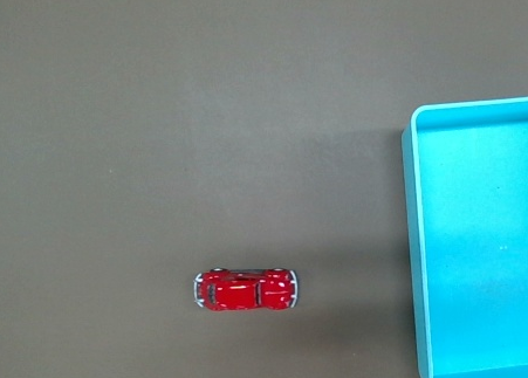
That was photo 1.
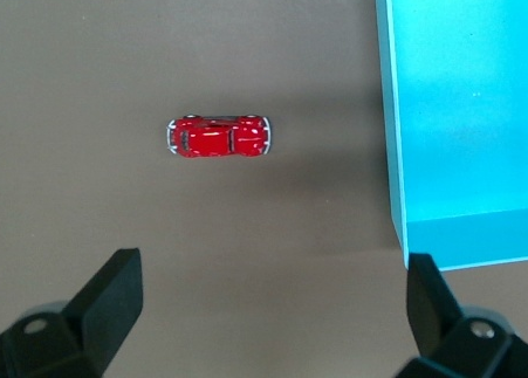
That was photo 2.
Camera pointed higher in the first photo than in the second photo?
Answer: Yes
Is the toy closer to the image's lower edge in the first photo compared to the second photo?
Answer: Yes
